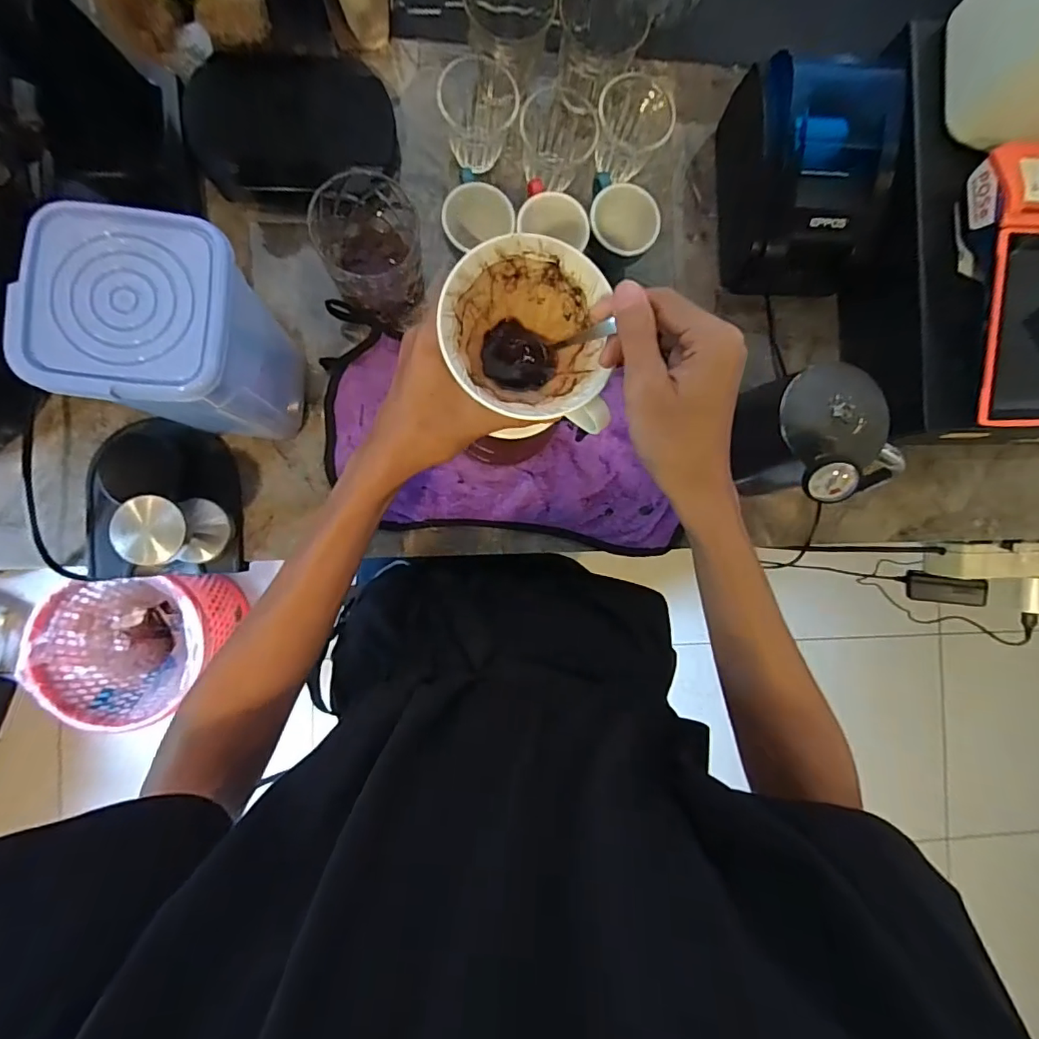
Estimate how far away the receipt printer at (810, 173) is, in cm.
48.7
